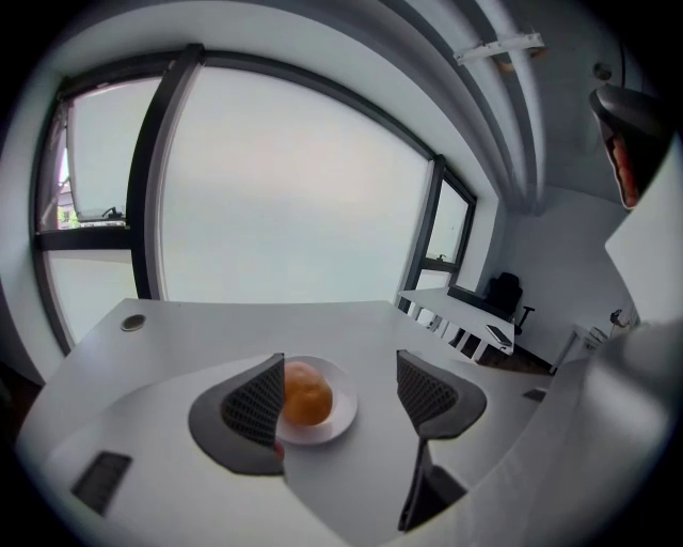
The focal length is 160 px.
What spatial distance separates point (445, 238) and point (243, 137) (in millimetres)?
1705

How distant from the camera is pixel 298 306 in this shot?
1.571 ft

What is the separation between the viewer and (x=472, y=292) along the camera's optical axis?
931mm

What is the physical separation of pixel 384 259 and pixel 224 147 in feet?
3.623

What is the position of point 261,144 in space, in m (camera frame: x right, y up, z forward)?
(-0.343, 0.557, 0.545)

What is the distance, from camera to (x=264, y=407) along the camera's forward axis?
6.1 centimetres

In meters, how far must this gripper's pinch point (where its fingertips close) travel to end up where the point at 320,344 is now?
0.267

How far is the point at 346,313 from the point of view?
0.503 metres

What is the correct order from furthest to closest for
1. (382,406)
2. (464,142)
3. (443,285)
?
(443,285) → (464,142) → (382,406)

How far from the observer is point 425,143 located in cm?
86.5

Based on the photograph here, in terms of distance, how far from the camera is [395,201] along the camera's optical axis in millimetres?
1001

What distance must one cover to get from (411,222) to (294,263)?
90.9 cm

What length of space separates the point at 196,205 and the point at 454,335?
2.545 metres

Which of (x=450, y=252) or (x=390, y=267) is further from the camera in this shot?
(x=450, y=252)

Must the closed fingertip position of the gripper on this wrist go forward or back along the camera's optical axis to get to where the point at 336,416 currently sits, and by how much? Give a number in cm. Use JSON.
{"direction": "forward", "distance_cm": 7.1}

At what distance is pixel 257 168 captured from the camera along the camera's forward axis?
577mm

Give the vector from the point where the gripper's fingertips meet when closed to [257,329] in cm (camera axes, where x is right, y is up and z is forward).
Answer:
(-20.3, -7.8, 23.0)

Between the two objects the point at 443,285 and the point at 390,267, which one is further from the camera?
the point at 443,285

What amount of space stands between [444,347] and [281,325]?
461mm

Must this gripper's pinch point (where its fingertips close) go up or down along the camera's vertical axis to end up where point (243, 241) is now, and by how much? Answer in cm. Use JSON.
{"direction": "up", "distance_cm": 19.5}

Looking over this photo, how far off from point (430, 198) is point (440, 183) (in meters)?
0.148

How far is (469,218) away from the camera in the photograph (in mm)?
1480

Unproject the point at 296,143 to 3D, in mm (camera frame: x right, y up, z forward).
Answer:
(-208, 597, 609)

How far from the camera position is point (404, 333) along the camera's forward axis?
44.7 centimetres

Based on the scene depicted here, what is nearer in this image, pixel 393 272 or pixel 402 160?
pixel 402 160

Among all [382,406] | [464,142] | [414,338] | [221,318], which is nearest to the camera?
[382,406]

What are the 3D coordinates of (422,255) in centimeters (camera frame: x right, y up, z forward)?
(63.5, 13.8, 118.8)
